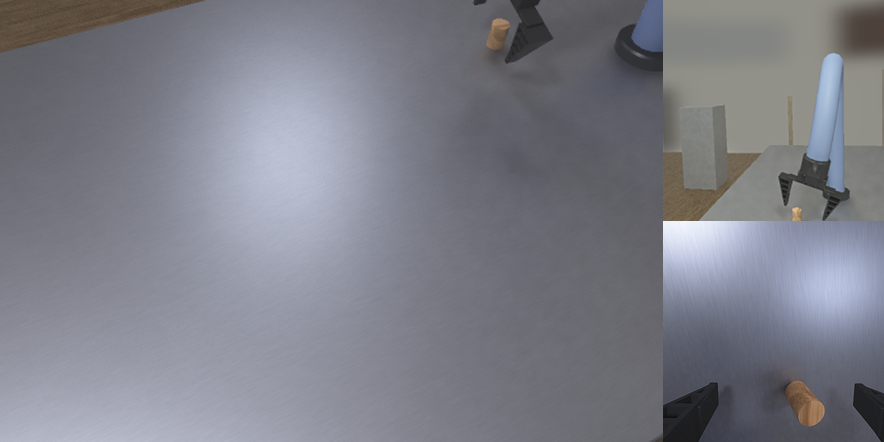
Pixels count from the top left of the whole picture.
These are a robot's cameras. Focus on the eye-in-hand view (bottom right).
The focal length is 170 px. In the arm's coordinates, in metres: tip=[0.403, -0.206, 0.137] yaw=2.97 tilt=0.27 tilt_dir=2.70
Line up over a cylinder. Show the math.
Cylinder: pixel (804, 403)
Going straight down, the gripper lands at: (769, 366)
Offset right in the image ~ 0.022 m
Offset up in the image ~ -0.021 m
Image right, in the arm's axes = (cos(yaw), sin(yaw)) = (cos(2.97), sin(2.97)) = (-0.985, 0.171)
Image up, in the arm's axes = (-sin(yaw), cos(yaw)) = (-0.171, -0.985)
Move = offset right * image right + offset up * image up = 0.022 * (-0.985, 0.171) + (-0.021) * (-0.171, -0.985) = (-0.018, 0.024) m
Goal = tip + move = (0.403, -0.206) + (-0.018, 0.024) = (0.385, -0.182) m
Length of the move = sqrt((-0.018)**2 + 0.024**2) = 0.030 m
Already lined up (within 0.02 m)? 0.030 >= 0.02, so no
